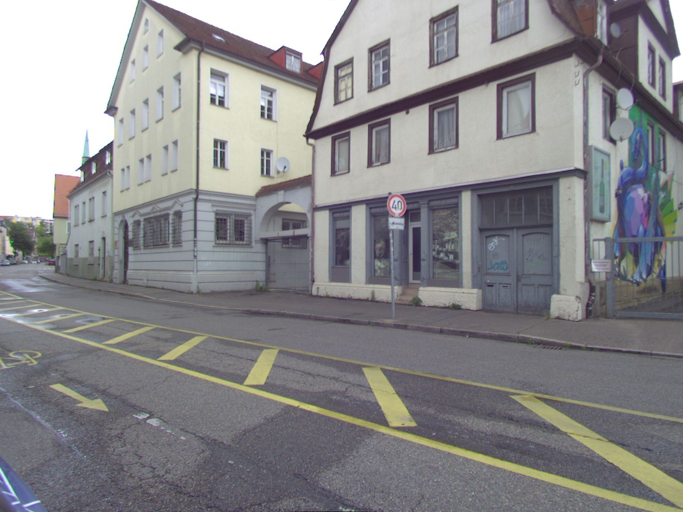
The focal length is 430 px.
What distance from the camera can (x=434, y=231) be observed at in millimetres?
13718

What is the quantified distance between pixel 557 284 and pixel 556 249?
0.86 meters

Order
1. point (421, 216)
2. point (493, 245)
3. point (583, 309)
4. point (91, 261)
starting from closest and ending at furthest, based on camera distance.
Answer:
point (583, 309), point (493, 245), point (421, 216), point (91, 261)

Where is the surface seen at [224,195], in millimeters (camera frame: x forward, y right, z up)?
(19842, -5495, 2740)

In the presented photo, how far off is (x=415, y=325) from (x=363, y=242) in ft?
19.5

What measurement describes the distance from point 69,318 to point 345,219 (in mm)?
9606

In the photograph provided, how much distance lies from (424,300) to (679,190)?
12495 millimetres

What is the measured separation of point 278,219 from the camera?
22.1 m

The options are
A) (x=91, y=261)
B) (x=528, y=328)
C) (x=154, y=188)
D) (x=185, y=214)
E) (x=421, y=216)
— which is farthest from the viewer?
(x=91, y=261)

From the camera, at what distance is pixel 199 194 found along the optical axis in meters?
19.0

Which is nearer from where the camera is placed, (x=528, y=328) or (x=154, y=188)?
(x=528, y=328)

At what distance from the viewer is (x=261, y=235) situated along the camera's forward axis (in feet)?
67.7

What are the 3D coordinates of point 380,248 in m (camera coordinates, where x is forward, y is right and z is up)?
(15.31, 1.40, 0.26)

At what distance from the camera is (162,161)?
2122 centimetres

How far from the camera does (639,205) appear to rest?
45.6 feet

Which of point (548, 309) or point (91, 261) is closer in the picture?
point (548, 309)

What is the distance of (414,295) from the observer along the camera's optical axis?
565 inches

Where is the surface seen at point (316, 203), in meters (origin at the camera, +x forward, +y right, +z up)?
(17.59, -1.05, 2.09)

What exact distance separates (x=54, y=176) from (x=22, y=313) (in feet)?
181

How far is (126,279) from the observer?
86.9 ft

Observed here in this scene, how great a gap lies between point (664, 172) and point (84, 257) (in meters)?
37.0

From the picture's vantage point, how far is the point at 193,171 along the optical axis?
1876cm

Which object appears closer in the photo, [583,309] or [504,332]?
[504,332]
